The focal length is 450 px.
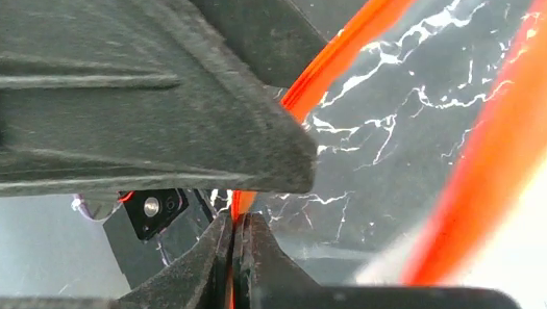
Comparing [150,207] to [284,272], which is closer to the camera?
[284,272]

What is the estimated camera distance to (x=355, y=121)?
1.199 ft

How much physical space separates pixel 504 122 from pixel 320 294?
12.40 inches

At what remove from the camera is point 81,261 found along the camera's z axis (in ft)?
1.656

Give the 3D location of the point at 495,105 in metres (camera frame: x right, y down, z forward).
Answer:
(0.152, -0.033, 0.315)

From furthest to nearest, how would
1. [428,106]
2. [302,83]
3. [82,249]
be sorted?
[82,249]
[428,106]
[302,83]

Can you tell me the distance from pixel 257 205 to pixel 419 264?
14.5 centimetres

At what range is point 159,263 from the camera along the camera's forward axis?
44.5 centimetres

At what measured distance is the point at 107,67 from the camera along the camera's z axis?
0.287 ft

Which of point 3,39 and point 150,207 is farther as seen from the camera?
point 150,207

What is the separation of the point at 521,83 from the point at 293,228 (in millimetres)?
198

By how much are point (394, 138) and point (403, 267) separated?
0.316 feet

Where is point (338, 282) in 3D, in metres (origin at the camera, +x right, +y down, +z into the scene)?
(0.050, 0.100, 0.349)

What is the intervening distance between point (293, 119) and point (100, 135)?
0.041 m

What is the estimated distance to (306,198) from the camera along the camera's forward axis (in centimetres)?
37.5

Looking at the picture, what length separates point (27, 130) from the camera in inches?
3.81

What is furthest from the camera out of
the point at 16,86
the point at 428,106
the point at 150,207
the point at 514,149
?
the point at 150,207

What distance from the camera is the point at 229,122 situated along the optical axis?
0.091 meters

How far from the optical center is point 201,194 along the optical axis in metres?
0.438

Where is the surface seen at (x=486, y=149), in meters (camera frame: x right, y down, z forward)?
(0.145, -0.003, 0.311)

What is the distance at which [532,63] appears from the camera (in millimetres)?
306

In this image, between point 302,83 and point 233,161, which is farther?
point 302,83

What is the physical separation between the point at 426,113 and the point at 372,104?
4.3 cm
